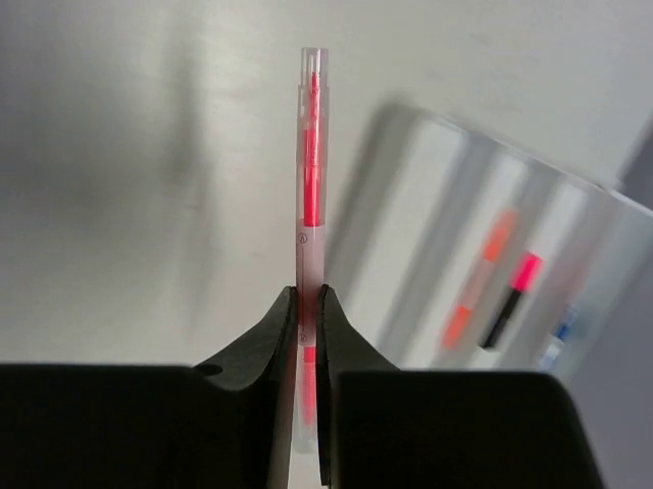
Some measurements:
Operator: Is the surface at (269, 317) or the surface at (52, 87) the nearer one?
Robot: the surface at (269, 317)
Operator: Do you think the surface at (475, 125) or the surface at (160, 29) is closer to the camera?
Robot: the surface at (160, 29)
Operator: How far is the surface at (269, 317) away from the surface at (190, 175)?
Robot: 13.2cm
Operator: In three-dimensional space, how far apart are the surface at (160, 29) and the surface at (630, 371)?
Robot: 51.5cm
